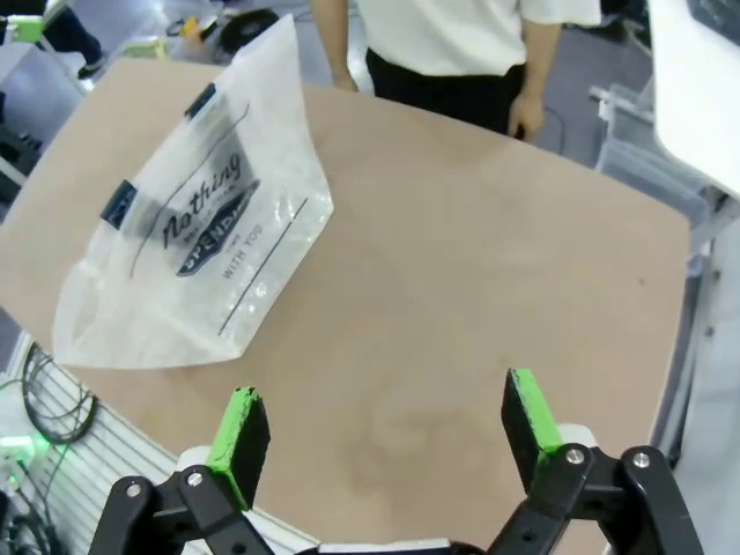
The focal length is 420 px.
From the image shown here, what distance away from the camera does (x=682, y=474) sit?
1090 millimetres

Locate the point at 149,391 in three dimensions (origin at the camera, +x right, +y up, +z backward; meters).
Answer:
(-0.299, -0.143, -0.501)

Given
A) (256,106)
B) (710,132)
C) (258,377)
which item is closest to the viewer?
(256,106)

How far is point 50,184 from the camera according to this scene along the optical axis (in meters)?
0.662

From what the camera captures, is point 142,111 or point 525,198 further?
point 142,111

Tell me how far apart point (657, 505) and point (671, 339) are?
0.530 m

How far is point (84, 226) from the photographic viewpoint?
2.004 ft

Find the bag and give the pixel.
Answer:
(197, 231)

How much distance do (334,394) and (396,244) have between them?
20.7 cm

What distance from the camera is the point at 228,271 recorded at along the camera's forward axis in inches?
20.33

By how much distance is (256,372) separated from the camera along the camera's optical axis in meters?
0.500

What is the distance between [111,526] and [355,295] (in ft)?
1.510

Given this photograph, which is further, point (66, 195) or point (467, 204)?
point (66, 195)

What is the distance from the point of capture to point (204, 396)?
494mm

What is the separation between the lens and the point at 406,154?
1.947 feet

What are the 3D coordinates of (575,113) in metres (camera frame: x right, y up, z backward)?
(0.954, 0.801, -1.684)

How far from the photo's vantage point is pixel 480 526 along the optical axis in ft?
1.364

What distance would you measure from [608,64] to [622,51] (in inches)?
8.19
